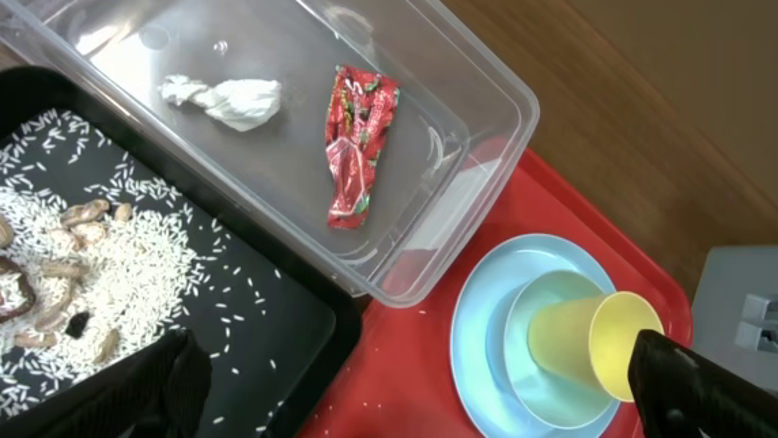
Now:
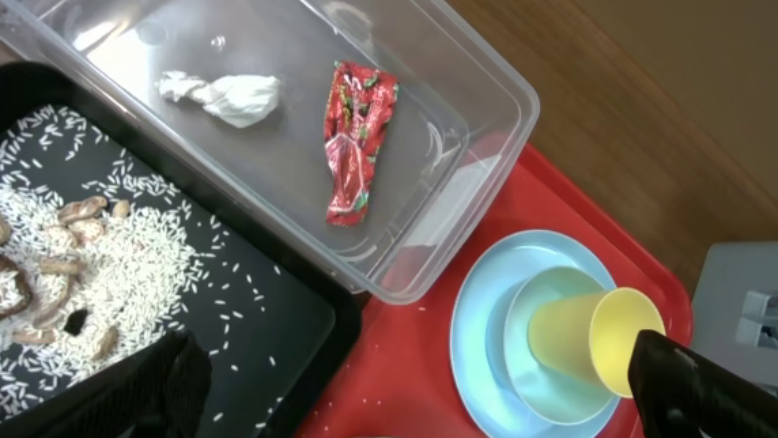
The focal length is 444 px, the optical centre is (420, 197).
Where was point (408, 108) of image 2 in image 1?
[409, 112]
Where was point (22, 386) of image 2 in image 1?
[23, 389]
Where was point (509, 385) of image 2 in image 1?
[509, 389]
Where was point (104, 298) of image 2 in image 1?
[105, 301]
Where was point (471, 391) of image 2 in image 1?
[471, 394]
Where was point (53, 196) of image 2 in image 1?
[56, 199]
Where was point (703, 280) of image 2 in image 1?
[703, 284]
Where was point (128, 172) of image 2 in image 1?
[130, 175]
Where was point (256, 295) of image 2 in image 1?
[257, 299]
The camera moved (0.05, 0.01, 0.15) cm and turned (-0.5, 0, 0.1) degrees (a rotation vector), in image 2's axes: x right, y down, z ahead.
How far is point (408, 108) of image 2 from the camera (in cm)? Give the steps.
Match in image 1: (409, 112)
Lens distortion: small
Corrected for the turn = (409, 112) rotated by (0.5, 0, -0.1) degrees = (409, 108)
Disparity in x = 409 − 408 = 1 px, too small to triangulate
Estimated depth ≈ 38.9 cm
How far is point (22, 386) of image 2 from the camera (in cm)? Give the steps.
Match in image 1: (23, 389)
Lens distortion: small
Corrected for the turn = (23, 389) rotated by (0.5, 0, -0.1) degrees = (25, 385)
Disparity in x = 25 − 22 = 3 px, too small to triangulate
Estimated depth ≈ 25.4 cm
